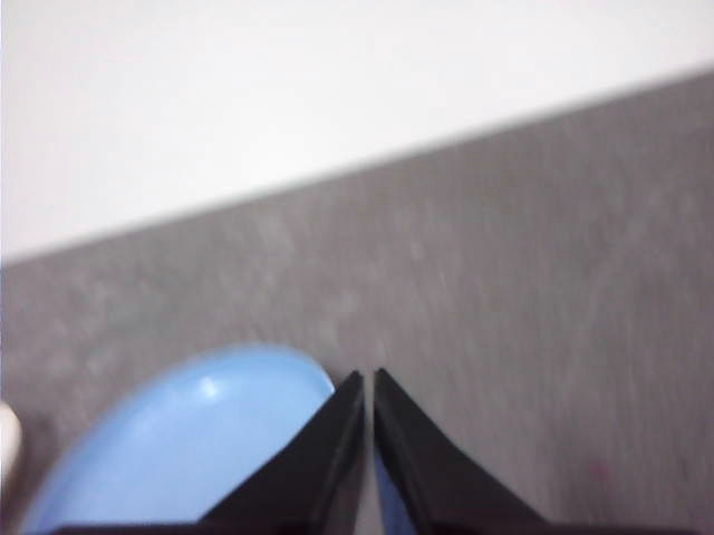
| the white plate seen at column 8, row 441 vs the point at column 180, row 508 farther | white plate seen at column 8, row 441 |
| the blue plate seen at column 190, row 435 vs the desk seen at column 536, row 245 farther | desk |
| the point at column 241, row 339 vs the point at column 514, row 386 farther | point at column 241, row 339 |
| the point at column 300, row 458 vs the point at column 380, row 467 farther | point at column 380, row 467 |
| the point at column 325, row 482 vs the point at column 494, row 162 farther | point at column 494, row 162 |
